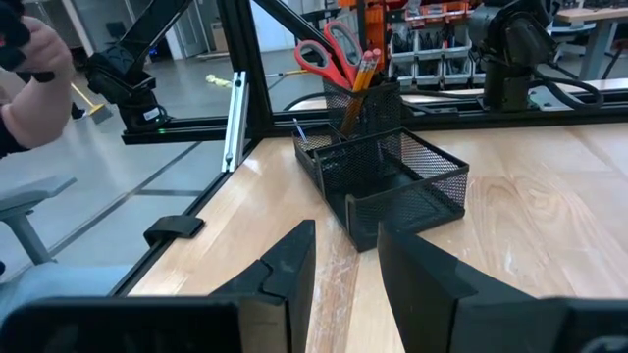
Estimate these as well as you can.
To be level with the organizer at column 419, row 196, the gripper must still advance 15.0 centimeters.
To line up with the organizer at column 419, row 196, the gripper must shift right.
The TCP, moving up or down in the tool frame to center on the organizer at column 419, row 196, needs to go 5.3 centimeters down.
